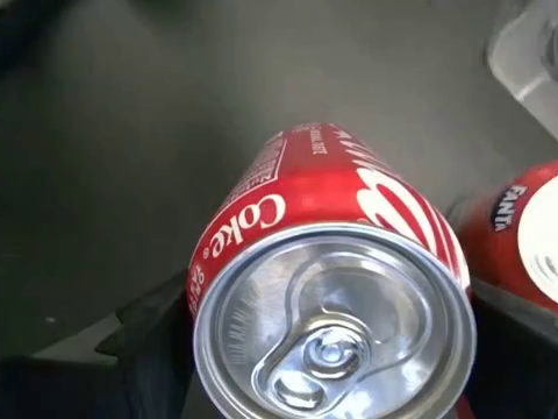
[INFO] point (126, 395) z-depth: 58 mm.
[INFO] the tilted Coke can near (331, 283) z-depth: 70 mm.
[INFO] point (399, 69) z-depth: 273 mm.
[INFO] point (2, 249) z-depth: 359 mm.
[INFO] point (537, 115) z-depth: 247 mm.
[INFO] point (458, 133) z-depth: 260 mm.
